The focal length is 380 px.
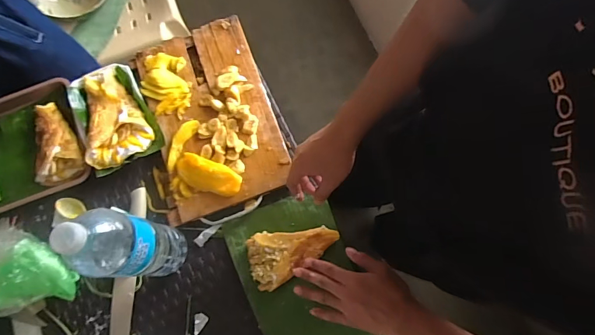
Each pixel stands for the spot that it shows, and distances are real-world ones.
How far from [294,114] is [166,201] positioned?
84.2 cm

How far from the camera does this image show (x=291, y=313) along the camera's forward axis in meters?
0.583

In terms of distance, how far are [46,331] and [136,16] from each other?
0.859 meters

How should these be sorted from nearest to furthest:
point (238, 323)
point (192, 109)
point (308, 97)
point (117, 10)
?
point (238, 323) < point (192, 109) < point (117, 10) < point (308, 97)

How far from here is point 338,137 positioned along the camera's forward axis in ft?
1.542

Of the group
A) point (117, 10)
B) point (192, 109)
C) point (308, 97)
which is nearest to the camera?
point (192, 109)

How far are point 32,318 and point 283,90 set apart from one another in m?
1.042

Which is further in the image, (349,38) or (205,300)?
(349,38)

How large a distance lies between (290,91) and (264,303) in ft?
3.162

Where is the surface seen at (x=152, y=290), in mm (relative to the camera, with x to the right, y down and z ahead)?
(-229, 194, 598)

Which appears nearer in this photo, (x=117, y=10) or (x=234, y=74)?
(x=234, y=74)

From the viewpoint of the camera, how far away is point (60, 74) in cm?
73.3

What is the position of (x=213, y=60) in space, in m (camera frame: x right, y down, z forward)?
(-0.149, -0.189, 0.671)

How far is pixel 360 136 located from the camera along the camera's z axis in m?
0.463

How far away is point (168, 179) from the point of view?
628 millimetres

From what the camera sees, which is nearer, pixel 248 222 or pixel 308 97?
pixel 248 222

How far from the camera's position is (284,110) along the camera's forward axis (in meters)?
1.404

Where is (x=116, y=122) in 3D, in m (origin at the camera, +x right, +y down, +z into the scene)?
(-0.298, -0.074, 0.626)

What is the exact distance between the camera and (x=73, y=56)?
0.770m

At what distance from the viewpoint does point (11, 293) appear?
52.8cm

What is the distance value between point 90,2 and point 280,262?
1.005 meters

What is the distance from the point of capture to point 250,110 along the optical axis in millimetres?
644

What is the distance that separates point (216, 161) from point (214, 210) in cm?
8.1
